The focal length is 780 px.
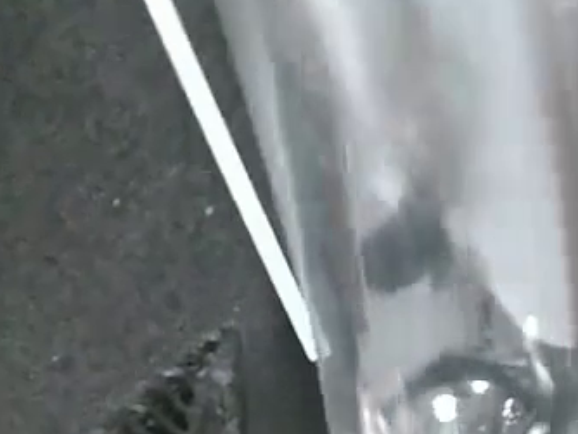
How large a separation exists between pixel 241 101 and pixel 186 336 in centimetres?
4.2

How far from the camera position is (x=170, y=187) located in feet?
0.430

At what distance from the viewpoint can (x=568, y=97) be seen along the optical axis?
13.9 centimetres

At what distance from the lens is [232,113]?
130 mm

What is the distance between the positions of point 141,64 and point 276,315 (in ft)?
0.160

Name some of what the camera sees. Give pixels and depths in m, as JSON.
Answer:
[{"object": "dip tube", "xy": [201, 101], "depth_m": 0.127}]

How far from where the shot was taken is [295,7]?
13.3 cm

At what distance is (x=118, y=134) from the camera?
0.421 ft

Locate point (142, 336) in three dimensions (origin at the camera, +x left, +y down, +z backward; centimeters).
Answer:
(2.6, 2.1, -13.7)

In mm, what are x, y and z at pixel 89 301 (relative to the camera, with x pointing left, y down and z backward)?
(34, 15, -135)

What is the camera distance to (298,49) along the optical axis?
135mm

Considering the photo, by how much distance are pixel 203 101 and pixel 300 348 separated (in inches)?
1.89

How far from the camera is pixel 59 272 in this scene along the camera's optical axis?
134 millimetres

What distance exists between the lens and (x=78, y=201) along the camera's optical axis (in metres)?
0.131
